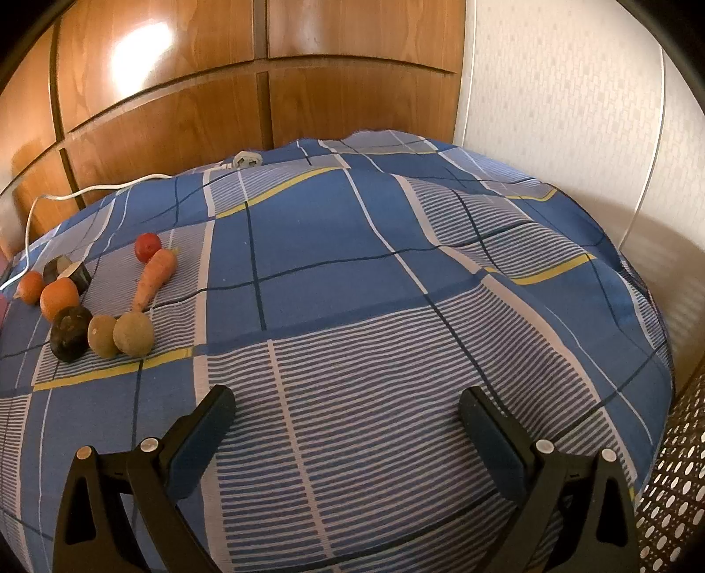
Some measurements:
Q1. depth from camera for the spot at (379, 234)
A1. ~20.4 centimetres.

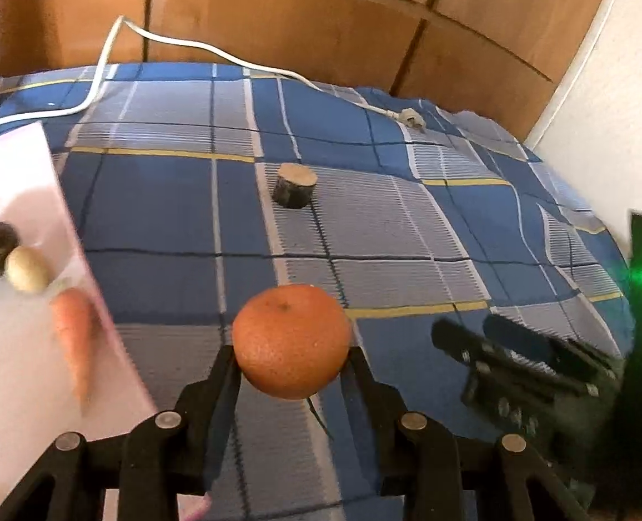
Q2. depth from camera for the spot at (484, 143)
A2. ~51.3 centimetres.

